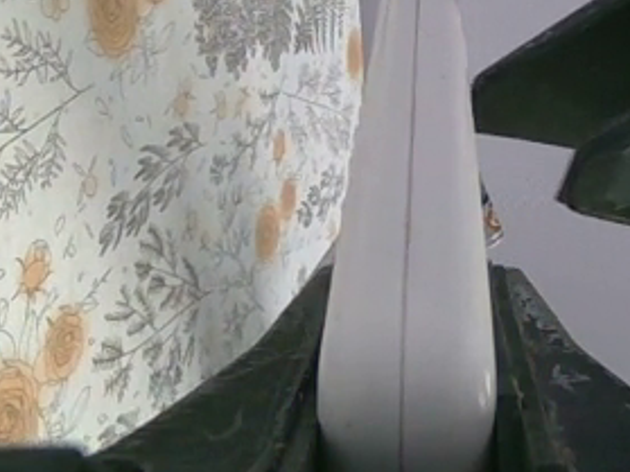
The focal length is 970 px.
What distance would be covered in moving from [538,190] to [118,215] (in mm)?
474

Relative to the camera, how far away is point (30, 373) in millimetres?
385

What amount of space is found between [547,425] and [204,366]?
0.459 metres

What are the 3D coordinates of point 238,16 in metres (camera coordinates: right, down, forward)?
(-0.041, -0.122, 0.542)

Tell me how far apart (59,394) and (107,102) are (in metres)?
0.120

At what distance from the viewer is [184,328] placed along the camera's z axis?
50.9 centimetres

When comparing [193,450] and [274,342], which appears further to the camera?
[274,342]

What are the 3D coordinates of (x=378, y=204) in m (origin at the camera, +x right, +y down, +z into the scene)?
(0.008, -0.004, 0.113)

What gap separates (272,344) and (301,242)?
56.7 centimetres

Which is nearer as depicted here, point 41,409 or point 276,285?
point 41,409

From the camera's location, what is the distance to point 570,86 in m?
0.218

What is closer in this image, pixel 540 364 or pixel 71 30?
pixel 540 364

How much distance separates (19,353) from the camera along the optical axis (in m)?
0.378

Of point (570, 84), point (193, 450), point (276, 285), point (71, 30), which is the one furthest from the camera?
point (276, 285)

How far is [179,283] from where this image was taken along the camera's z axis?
0.498m

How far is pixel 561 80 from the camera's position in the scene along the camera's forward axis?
217mm

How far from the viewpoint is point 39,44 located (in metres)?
0.373

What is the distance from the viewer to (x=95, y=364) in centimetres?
42.9

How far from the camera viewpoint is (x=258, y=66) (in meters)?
0.576

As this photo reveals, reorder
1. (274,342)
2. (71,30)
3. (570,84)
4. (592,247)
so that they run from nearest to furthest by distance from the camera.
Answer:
1. (274,342)
2. (570,84)
3. (71,30)
4. (592,247)

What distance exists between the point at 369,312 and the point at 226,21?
45.6 cm

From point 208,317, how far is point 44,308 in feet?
0.508

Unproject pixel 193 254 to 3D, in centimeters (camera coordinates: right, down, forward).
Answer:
(-6.0, 0.8, 51.0)
